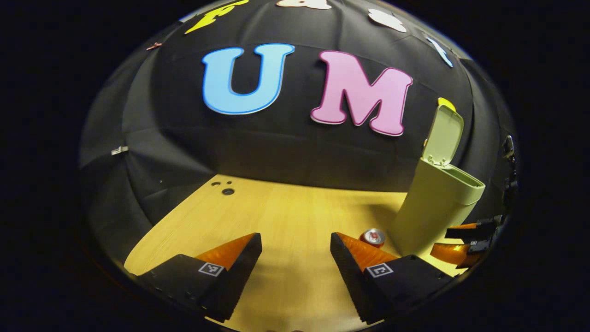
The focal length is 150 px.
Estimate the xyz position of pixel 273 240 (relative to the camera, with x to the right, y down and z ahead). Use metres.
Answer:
(-0.061, 0.219, 0.364)

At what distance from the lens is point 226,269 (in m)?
0.07

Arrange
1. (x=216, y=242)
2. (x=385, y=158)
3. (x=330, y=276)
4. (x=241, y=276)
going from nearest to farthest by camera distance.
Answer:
(x=241, y=276)
(x=330, y=276)
(x=216, y=242)
(x=385, y=158)

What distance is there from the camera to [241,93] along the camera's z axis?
414 mm

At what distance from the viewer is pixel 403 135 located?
456mm

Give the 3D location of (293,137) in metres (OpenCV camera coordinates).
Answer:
(-0.004, -0.133, 0.510)

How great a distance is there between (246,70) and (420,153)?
31.01 inches

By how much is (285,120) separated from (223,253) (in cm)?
47.0

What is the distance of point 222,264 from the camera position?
0.08 m

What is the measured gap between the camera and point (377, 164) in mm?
541

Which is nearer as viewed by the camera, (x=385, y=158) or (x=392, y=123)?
(x=392, y=123)

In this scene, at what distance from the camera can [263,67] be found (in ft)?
1.21

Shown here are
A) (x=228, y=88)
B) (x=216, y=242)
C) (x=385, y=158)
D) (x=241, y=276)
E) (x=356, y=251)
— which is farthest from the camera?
(x=385, y=158)

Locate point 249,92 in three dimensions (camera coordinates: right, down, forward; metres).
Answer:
(-0.154, -0.298, 0.415)

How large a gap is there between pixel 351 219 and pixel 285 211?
0.786 ft

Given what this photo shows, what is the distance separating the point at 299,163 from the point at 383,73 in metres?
0.52

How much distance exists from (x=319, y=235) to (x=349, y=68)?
62.1 centimetres

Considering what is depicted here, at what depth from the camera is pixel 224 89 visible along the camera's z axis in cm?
39.8

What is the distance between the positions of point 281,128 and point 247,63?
1.004 ft

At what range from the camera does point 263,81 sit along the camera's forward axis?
39.8 cm

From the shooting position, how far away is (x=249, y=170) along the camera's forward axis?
2.013 ft

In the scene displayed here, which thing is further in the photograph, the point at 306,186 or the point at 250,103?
the point at 306,186

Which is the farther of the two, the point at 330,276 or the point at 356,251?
the point at 330,276
